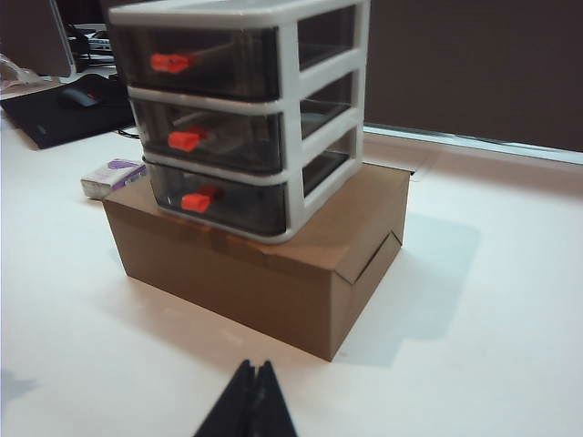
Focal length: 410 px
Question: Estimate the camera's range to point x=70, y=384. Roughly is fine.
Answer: 0.31 meters

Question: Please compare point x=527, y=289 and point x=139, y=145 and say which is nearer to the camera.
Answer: Point x=527, y=289

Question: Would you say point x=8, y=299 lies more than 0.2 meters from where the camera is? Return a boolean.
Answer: True

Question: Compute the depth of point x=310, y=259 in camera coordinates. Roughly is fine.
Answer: 0.28 meters

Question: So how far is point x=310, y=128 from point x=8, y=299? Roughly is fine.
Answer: 0.33 meters

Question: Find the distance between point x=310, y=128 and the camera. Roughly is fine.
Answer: 0.32 meters

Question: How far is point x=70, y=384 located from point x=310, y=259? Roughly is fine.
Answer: 0.21 meters

